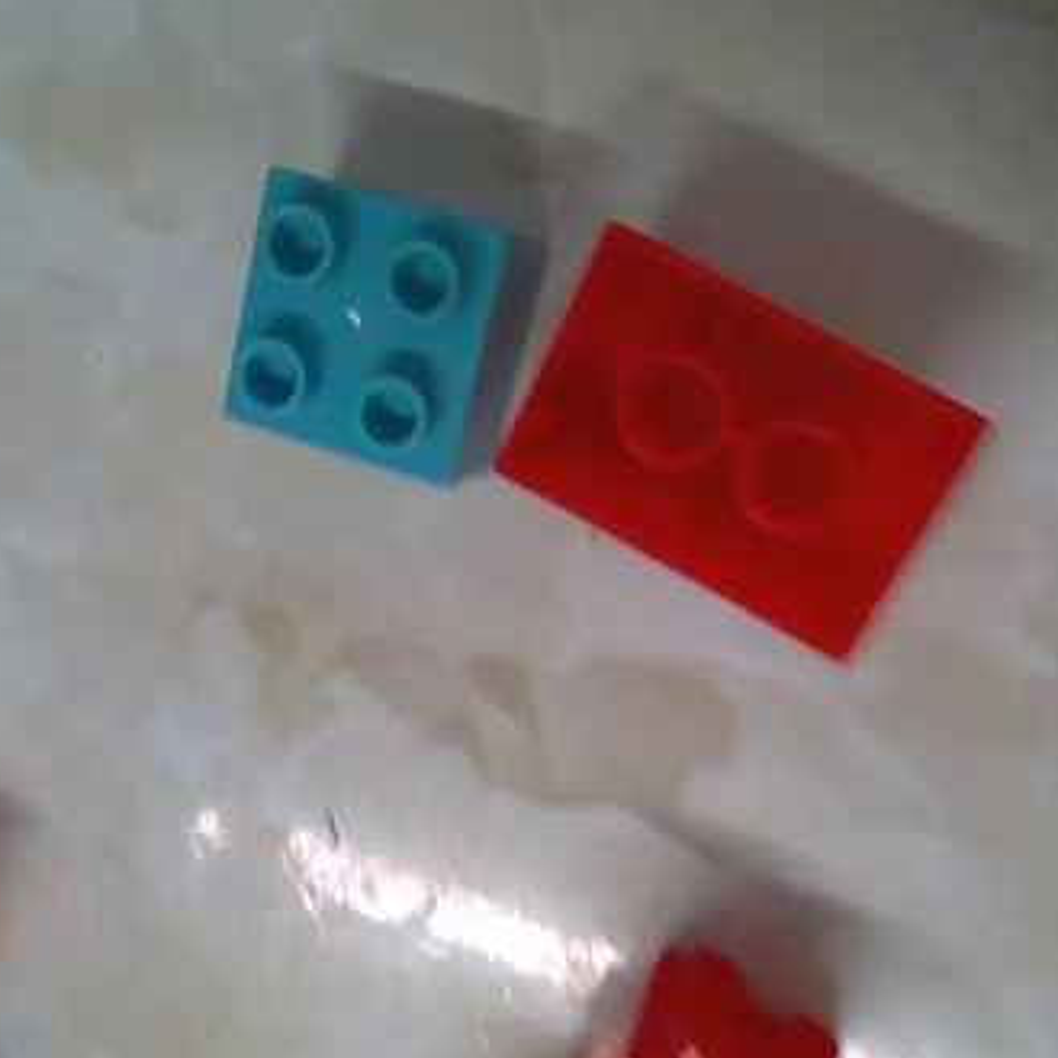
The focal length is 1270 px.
To keep the blue lego seen at (x=368, y=291) from colliding with the red lego seen at (x=705, y=426), which sideways direction in the image should it not be moved, left or right? Answer: right
Which way, rightward or leftward in the camera's view, must the blue lego seen at (x=368, y=291) be slid to knock into the red lego seen at (x=705, y=426)? Answer: rightward
